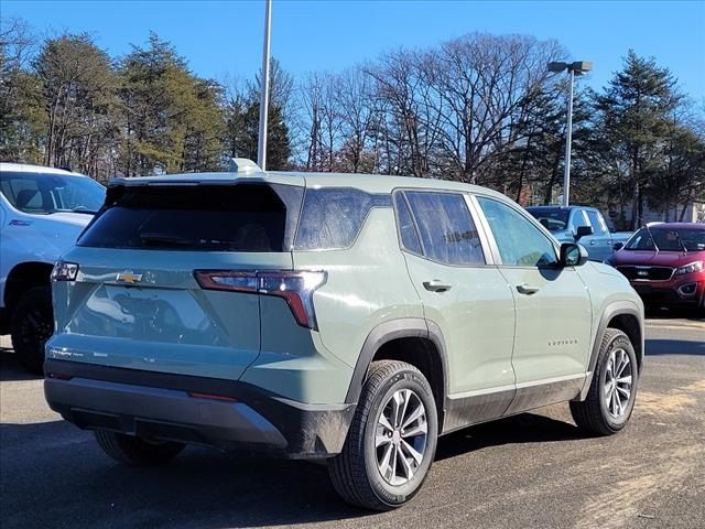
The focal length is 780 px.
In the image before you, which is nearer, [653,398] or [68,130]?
[653,398]

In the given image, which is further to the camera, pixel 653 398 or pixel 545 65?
pixel 545 65

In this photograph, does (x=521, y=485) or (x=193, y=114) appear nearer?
(x=521, y=485)

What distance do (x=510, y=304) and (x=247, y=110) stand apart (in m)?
51.0

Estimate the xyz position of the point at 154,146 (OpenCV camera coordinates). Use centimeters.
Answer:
(-1307, -783, 5159)

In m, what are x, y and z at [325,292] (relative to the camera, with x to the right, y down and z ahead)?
(-0.13, 0.13, 3.74)

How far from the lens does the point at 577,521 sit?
4059 millimetres

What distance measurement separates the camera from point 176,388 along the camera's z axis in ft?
12.3

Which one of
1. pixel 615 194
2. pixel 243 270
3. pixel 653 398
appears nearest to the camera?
pixel 243 270

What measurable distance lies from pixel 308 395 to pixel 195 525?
41.4 inches

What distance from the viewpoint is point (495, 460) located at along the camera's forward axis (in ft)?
16.9

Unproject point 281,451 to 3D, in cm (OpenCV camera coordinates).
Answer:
(-34, 88, 368)

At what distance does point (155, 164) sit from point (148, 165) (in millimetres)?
522

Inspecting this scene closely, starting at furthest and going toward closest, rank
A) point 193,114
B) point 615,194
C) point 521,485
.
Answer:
point 615,194
point 193,114
point 521,485

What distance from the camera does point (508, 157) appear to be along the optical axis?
6112 cm

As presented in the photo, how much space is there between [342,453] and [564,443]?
231cm

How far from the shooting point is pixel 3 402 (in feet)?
22.3

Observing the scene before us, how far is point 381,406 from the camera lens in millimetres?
3977

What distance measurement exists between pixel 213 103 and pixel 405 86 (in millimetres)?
13826

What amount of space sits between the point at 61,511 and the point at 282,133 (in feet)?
162

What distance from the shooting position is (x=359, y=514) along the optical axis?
4.14 m

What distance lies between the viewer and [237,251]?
376cm

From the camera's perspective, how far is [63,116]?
43.4 meters
